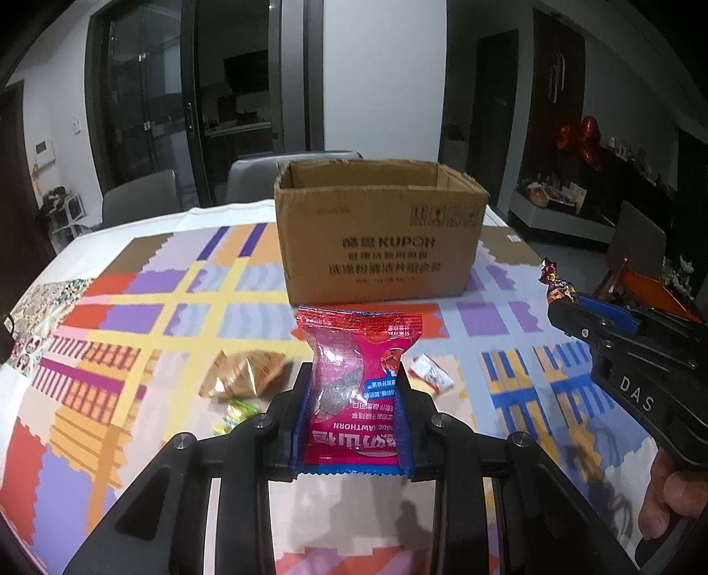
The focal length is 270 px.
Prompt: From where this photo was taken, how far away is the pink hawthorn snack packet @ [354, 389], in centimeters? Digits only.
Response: 9.9

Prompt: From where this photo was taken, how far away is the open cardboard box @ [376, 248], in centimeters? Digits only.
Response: 29.4

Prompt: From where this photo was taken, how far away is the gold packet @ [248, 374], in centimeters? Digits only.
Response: 22.6

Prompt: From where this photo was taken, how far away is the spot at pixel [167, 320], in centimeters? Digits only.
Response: 32.2

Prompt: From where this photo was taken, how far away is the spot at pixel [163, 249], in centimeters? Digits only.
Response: 48.1

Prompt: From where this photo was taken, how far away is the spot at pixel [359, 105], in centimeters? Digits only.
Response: 107.6

